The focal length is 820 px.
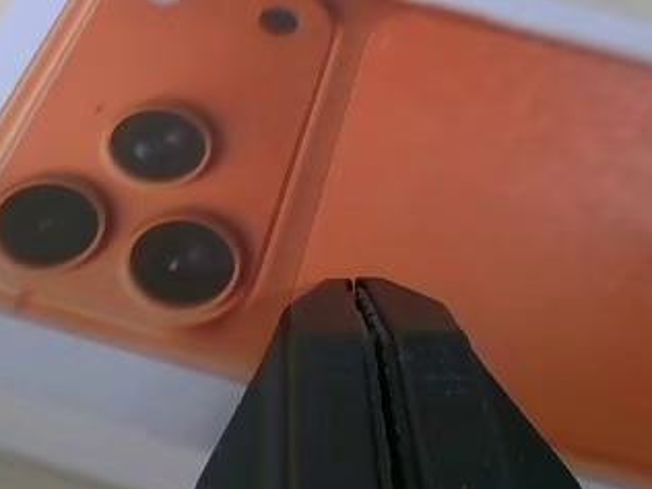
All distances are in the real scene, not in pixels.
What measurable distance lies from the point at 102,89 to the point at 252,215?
29 mm

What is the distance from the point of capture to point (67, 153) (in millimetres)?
107

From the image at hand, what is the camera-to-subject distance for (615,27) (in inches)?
5.29

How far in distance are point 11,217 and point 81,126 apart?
17 mm

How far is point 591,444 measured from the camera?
9.6 cm

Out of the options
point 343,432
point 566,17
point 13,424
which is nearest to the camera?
point 343,432

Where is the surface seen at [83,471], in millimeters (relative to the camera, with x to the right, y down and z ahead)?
(-30, 28, 98)

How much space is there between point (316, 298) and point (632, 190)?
56mm

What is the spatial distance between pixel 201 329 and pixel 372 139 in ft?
0.130

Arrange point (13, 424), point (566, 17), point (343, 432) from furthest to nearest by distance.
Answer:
1. point (566, 17)
2. point (13, 424)
3. point (343, 432)

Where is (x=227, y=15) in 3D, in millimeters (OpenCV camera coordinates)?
(-15, -35, 123)

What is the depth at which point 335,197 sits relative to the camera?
0.372ft

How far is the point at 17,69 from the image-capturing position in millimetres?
113

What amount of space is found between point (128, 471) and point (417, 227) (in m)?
0.049

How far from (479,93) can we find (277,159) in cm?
3.3

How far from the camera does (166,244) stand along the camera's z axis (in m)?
0.104

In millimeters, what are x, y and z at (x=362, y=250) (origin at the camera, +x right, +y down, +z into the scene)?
(5, 1, 109)

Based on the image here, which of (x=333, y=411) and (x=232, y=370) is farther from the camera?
(x=232, y=370)

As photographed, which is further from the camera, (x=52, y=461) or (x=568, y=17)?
(x=568, y=17)

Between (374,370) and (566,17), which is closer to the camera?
(374,370)

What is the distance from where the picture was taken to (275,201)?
0.111m

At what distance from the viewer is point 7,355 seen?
0.093 metres

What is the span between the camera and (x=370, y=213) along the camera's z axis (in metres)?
0.113
